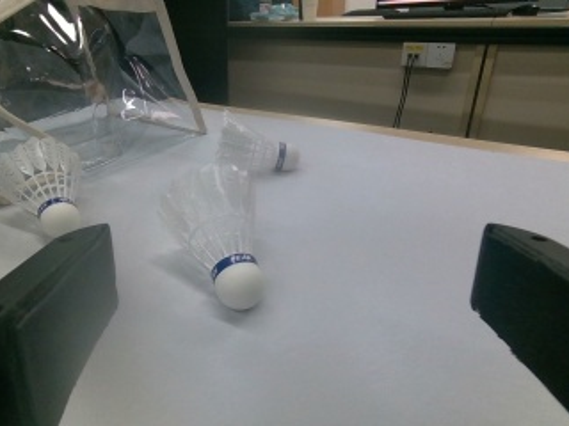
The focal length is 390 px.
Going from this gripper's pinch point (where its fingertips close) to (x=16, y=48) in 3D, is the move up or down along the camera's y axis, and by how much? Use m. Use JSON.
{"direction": "up", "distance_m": 0.136}

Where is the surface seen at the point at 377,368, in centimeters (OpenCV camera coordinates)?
(4.0, 6.8, 17.0)

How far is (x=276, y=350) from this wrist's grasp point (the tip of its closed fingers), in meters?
0.088

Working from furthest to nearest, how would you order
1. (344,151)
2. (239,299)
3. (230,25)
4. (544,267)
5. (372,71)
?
(230,25) > (372,71) > (344,151) > (239,299) > (544,267)

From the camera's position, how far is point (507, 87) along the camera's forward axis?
1.334 metres

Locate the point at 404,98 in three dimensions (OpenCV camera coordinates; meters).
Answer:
(0.457, -0.439, 1.507)

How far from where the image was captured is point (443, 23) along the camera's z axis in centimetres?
133.7

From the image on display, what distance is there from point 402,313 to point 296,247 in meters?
0.080

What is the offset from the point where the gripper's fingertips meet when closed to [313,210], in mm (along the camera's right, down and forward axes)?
(21, -8, 187)

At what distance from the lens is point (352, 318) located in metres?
0.197

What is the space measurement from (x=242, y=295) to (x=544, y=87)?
145.6 cm

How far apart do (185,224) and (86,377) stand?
0.312 feet

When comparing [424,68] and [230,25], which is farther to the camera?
[230,25]

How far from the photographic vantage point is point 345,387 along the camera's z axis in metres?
0.162

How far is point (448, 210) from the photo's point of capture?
29.8cm

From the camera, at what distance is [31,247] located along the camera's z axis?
10.00 inches

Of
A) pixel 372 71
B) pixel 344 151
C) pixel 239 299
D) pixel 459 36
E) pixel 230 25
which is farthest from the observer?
pixel 230 25

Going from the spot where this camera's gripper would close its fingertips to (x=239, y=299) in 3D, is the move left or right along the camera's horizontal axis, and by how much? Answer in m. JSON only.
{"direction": "left", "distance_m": 0.024}

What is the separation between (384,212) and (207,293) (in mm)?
150

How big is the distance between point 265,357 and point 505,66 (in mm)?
1463

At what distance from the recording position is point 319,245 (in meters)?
0.257

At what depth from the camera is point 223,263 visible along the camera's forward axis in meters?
0.196

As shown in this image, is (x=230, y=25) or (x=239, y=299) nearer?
(x=239, y=299)

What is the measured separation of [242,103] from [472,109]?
1015 millimetres

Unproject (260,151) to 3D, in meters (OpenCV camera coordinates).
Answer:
(-0.022, -0.055, 0.348)

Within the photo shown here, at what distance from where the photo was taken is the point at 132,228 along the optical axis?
0.911 ft

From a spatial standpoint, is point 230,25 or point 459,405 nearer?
point 459,405
